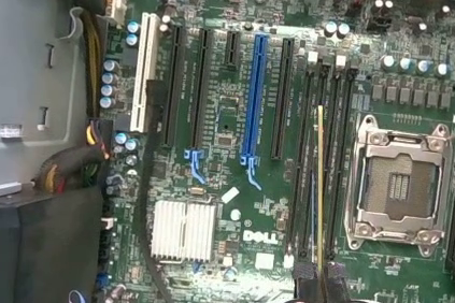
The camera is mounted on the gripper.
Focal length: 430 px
Is the finned silver heatsink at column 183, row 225 over 8 cm wide? Reply YES or NO.
NO
Up or down in the image: which way must the square metal-framed CPU socket move to reach the motherboard at column 382, row 103?
up
To bring the finned silver heatsink to the square metal-framed CPU socket, should the robot move it toward the left or the right side of the image?
right
